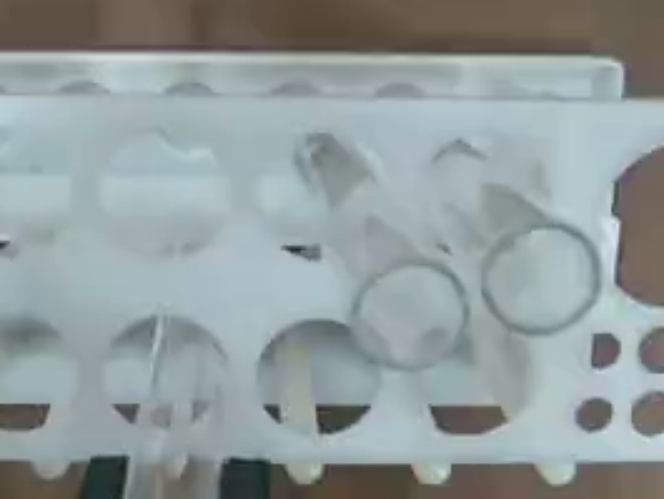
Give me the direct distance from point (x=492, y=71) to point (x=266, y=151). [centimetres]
11.0cm
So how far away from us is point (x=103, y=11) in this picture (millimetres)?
253mm
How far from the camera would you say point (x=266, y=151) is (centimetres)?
16.9cm
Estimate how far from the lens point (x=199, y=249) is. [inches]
6.8in
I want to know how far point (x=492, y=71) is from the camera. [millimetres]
261mm
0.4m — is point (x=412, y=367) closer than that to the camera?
yep
